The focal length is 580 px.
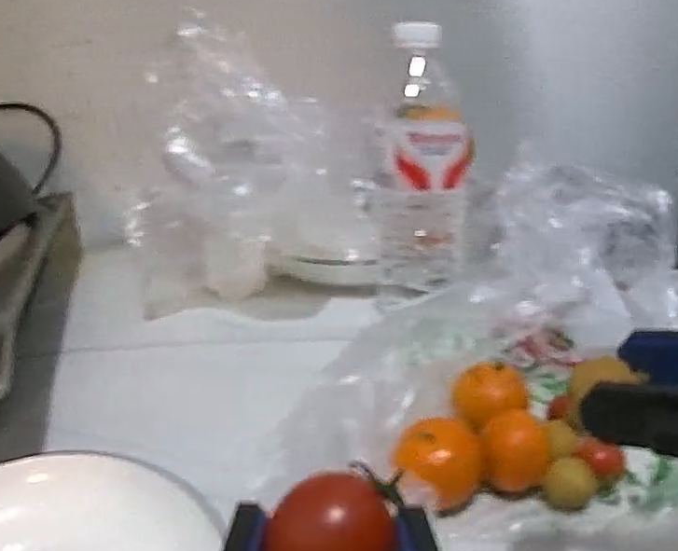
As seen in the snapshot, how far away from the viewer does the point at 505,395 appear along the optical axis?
0.945ft

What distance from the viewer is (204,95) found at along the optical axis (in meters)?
0.392

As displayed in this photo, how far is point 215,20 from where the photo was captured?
2.035 feet

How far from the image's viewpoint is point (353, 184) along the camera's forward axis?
0.457 m

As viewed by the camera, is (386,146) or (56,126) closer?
(386,146)

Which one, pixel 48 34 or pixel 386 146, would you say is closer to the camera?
pixel 386 146

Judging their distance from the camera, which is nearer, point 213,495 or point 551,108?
point 213,495

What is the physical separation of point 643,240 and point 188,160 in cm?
32.8

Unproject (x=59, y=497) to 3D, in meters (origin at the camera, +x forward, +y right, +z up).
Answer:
(0.232, -0.133, -0.100)

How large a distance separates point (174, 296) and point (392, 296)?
0.184m

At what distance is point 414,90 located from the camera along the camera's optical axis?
376 mm

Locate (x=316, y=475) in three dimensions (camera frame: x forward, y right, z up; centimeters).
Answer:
(11.2, -0.5, -4.1)

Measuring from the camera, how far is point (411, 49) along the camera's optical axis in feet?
1.230

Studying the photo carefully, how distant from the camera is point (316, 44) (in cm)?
66.5

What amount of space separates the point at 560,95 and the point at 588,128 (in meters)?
0.075

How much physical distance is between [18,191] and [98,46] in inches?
8.91

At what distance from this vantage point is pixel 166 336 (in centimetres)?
42.9
